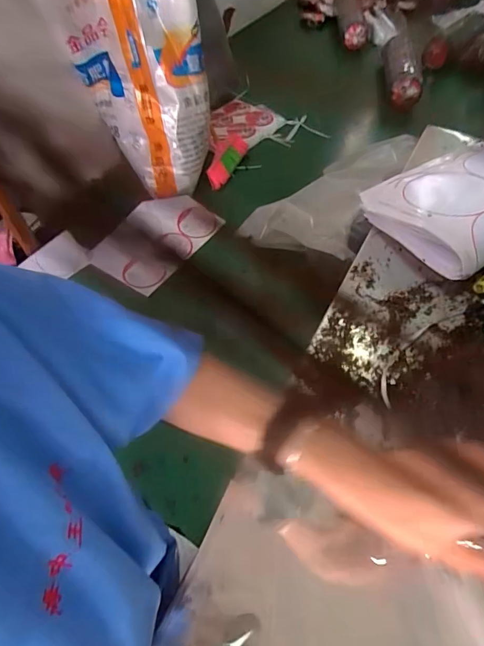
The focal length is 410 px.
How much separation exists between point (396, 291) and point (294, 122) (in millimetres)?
1694

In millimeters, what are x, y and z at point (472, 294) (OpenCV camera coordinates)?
(372, -45, 637)

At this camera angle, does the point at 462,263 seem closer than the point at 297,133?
Yes

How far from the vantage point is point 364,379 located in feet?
1.856

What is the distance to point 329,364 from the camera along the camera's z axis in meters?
0.585

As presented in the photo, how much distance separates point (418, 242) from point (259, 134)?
1.606 metres

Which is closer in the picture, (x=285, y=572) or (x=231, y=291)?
(x=285, y=572)

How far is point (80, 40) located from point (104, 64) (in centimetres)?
9.6

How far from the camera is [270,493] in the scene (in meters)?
0.542

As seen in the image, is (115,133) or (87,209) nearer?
(115,133)

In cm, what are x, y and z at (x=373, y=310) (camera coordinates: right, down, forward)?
(20.8, -1.9, 62.9)

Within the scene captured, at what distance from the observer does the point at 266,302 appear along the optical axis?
4.973ft

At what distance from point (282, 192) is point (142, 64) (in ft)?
2.353

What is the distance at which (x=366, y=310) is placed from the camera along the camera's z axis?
0.630 m

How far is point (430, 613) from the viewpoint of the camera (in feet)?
1.428

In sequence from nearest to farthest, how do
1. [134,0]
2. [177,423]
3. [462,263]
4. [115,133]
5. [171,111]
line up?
1. [177,423]
2. [462,263]
3. [134,0]
4. [171,111]
5. [115,133]

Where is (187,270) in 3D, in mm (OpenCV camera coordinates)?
(-213, -206, 1650)

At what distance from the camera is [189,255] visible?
1647mm

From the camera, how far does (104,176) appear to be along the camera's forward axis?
1.928 meters

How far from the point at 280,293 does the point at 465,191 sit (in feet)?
2.675

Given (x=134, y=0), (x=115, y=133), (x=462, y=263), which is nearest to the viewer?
(x=462, y=263)

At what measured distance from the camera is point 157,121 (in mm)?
1593

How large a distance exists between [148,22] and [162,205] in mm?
611
